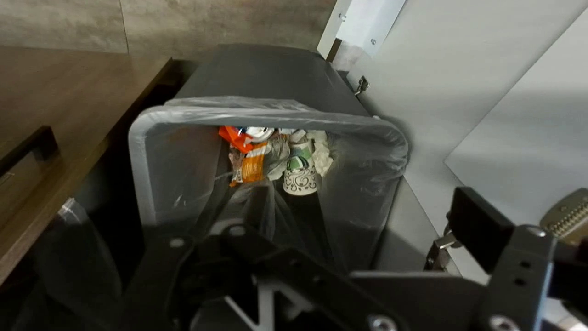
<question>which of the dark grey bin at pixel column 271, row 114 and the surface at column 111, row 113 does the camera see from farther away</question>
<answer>surface at column 111, row 113</answer>
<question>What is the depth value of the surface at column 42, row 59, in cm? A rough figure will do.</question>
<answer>73</answer>
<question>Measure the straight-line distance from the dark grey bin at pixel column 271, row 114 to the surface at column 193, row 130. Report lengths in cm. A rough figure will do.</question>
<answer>18</answer>
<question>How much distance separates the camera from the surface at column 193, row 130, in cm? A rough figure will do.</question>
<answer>56</answer>
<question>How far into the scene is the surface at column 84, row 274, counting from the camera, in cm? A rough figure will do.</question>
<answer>59</answer>
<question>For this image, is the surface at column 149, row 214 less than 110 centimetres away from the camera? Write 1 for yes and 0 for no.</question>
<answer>1</answer>
